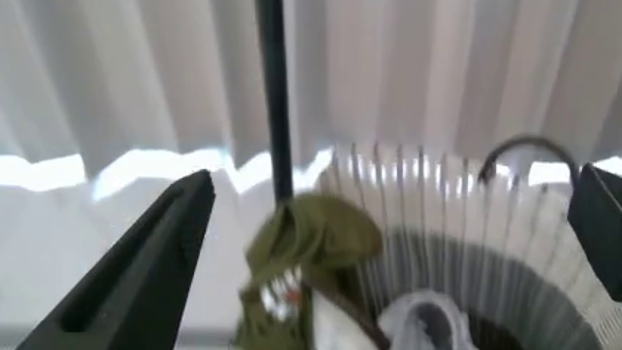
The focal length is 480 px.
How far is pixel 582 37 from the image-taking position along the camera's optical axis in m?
1.150

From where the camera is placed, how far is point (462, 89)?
125.7 cm

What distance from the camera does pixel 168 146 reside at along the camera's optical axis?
1.401 meters

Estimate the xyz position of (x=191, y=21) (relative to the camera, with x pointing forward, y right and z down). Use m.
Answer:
(1.189, -0.278, -0.362)

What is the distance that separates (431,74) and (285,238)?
2.903 feet

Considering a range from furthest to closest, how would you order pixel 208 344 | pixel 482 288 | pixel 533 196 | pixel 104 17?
pixel 104 17 > pixel 208 344 > pixel 482 288 > pixel 533 196

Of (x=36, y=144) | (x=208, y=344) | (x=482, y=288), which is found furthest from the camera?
(x=36, y=144)

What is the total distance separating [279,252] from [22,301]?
33.96 inches

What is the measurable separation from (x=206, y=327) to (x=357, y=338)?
0.632 meters

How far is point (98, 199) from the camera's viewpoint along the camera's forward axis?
1.359 m

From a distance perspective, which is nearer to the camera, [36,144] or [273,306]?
[273,306]

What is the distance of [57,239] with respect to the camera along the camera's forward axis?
1251mm

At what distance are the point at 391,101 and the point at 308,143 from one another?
0.256 metres

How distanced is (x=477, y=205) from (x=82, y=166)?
1.133 m

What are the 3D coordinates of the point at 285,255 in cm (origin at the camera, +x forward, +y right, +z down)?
(49.7, -2.5, 8.3)

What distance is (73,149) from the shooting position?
141.7cm

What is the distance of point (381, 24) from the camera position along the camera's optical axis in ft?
3.831

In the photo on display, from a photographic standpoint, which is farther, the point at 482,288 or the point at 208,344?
the point at 208,344

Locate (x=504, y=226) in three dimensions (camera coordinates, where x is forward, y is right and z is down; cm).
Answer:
(67.1, 28.0, 7.4)

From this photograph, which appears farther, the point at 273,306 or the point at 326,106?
the point at 326,106

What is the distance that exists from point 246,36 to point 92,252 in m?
0.641

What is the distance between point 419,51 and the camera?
1.212 meters

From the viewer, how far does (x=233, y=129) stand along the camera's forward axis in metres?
1.327
